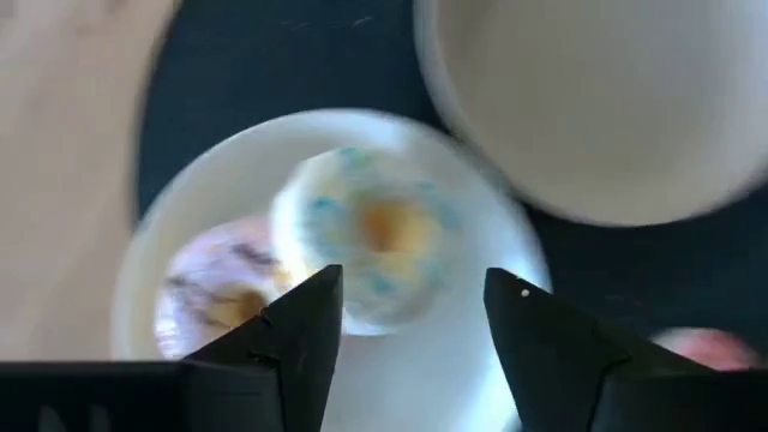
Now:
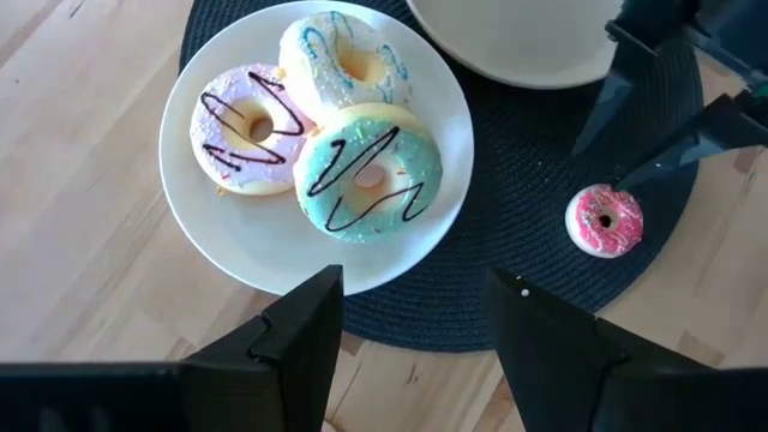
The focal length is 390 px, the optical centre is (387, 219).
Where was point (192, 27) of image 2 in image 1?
[146, 143]
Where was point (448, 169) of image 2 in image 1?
hidden
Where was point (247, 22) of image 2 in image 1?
[223, 154]
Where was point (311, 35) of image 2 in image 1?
[321, 215]
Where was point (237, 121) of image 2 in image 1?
[224, 312]
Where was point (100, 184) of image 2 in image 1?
hidden
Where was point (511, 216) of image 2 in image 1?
hidden
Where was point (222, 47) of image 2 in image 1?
[191, 197]
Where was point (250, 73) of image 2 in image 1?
[236, 248]
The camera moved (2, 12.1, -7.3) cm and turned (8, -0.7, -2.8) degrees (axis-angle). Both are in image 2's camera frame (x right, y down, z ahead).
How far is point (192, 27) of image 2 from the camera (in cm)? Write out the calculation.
Match in image 1: (146, 143)
Lens distortion: small
Corrected for the turn = (146, 143) rotated by (-8, 0.7, 2.8) degrees = (160, 188)
Disparity in y = 188 − 27 = 161 px
Pixels from centre = 188 − 219 = -31 px
Depth = (focal length × move down − pixels from centre × move ahead) ÷ disparity = (390 × 12.1 − (-31) × (-7.3)) ÷ 161 = (4719 − 226.3) ÷ 161 = 4492.7 ÷ 161 = 27.9 cm
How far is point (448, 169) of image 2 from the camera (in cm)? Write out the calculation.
Match in image 1: hidden, so can't triangulate
Depth by eye ≈ 25.8 cm
